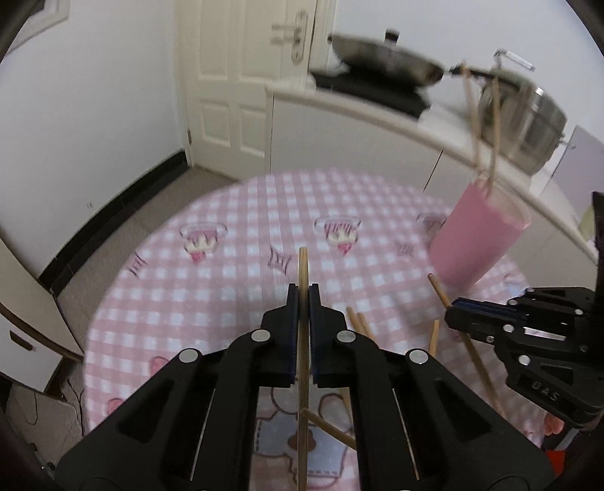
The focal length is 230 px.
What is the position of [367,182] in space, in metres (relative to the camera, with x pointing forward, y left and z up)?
(0.333, -0.093, 0.076)

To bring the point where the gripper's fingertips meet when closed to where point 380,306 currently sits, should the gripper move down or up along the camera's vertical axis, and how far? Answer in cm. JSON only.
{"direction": "down", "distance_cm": 3.3}

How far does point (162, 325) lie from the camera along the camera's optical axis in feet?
0.535

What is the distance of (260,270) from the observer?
0.215 m

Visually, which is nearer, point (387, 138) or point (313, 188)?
point (313, 188)

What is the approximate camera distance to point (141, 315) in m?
0.164

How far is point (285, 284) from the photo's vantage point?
0.208m

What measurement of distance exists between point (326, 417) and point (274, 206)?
22.8 centimetres

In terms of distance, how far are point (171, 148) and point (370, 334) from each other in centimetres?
166.4

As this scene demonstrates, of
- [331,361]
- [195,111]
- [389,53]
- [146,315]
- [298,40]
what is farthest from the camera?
[195,111]

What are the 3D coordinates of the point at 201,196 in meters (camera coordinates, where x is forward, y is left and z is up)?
(1.298, 0.614, 0.222)

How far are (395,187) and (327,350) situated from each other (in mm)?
312

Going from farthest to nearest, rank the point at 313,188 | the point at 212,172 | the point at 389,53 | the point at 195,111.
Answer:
1. the point at 212,172
2. the point at 195,111
3. the point at 389,53
4. the point at 313,188

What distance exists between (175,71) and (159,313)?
1.508m

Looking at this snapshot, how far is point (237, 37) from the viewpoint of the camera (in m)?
0.775

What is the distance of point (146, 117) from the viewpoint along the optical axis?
1042 millimetres

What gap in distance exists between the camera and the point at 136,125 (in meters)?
1.004

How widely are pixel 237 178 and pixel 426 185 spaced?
48.32 inches

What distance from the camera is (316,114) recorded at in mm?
444

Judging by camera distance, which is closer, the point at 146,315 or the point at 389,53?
the point at 146,315

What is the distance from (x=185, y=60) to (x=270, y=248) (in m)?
1.400

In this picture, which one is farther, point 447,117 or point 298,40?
point 298,40

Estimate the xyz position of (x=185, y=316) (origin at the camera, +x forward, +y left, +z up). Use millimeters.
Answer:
(173, 102, -72)

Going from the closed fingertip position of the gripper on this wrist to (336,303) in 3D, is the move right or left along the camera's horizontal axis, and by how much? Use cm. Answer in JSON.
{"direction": "right", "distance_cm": 2.9}

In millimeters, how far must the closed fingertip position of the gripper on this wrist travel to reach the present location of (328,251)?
113

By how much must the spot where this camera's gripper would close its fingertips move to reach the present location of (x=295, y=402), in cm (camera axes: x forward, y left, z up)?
(0.9, 0.6, -9.0)

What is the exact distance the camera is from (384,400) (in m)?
0.048
